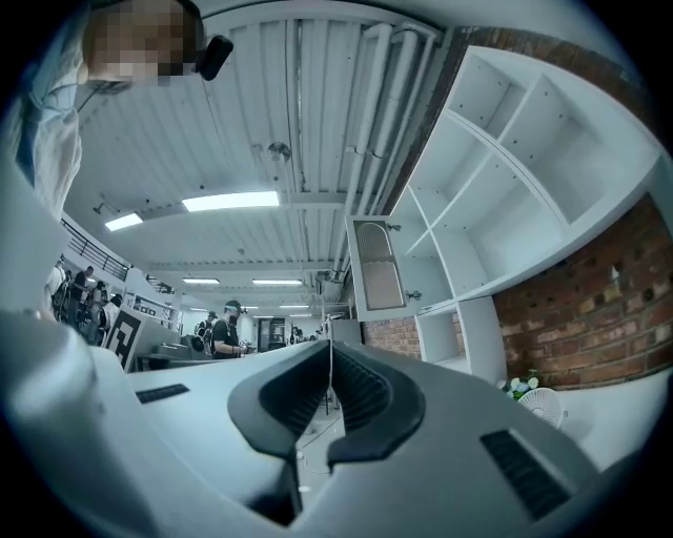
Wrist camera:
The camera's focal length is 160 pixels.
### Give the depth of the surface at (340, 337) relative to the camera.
Along the camera's viewing axis, the surface at (340, 337) is 100.9 in out.

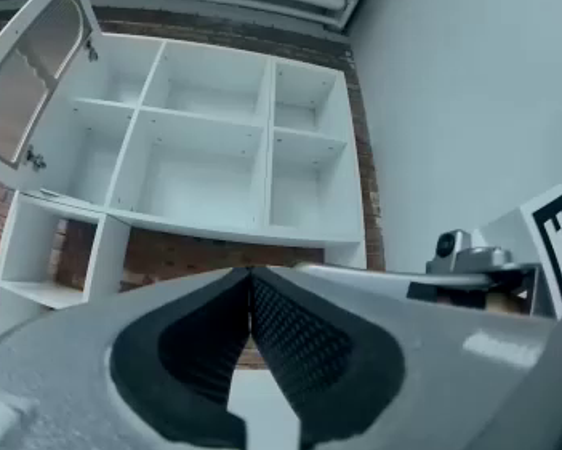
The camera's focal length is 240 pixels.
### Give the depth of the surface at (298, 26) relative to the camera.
Along the camera's viewing axis, the surface at (298, 26) is 48.3 in out.

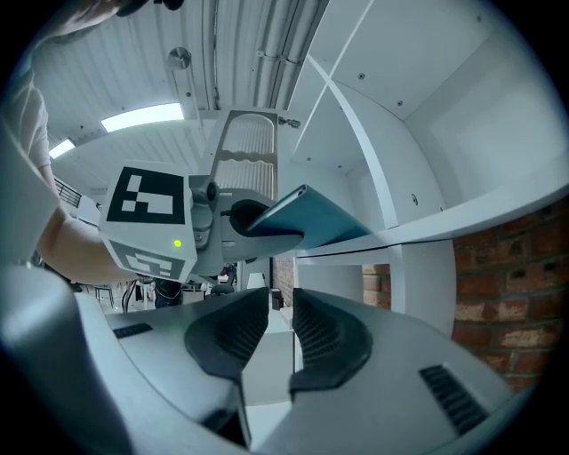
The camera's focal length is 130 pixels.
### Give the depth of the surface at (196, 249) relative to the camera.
Along the camera's viewing axis, the surface at (196, 249) is 4.1 in out.

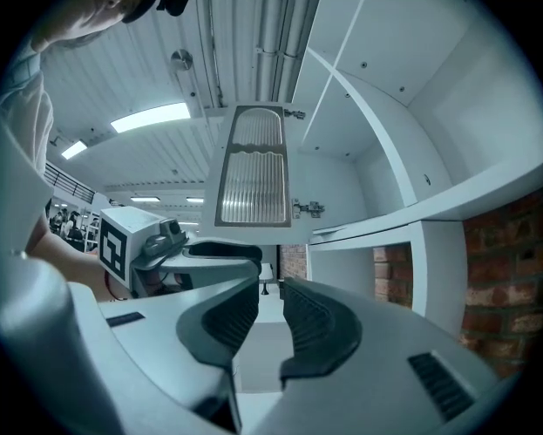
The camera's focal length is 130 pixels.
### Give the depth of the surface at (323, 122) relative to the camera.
Along the camera's viewing axis, the surface at (323, 122) is 12.3 in out.

